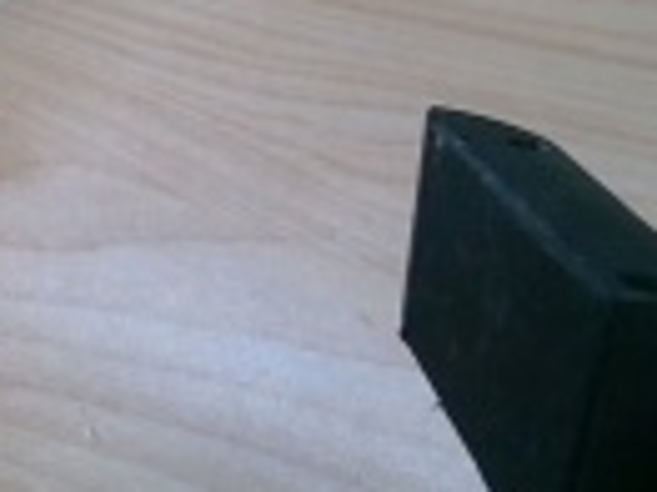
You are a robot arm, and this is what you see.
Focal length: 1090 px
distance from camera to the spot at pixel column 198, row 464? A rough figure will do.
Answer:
The spot at pixel column 198, row 464 sits 199 millimetres from the camera.
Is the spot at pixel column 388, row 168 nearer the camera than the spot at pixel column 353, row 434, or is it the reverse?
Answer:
When the spot at pixel column 388, row 168 and the spot at pixel column 353, row 434 are compared by distance to the camera, the closer is the spot at pixel column 353, row 434.
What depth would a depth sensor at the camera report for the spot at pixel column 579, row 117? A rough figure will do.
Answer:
The spot at pixel column 579, row 117 is at a depth of 241 millimetres.
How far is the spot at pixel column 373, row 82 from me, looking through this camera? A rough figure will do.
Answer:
Relative to the camera, the spot at pixel column 373, row 82 sits at a depth of 248 millimetres.
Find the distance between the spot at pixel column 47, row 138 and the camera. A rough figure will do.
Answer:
The distance from the camera to the spot at pixel column 47, row 138 is 243 millimetres.
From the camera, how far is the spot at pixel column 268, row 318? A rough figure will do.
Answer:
The camera is separated from the spot at pixel column 268, row 318 by 216 millimetres.
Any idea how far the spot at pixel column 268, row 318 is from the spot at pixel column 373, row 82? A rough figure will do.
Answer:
The spot at pixel column 268, row 318 and the spot at pixel column 373, row 82 are 64 millimetres apart.
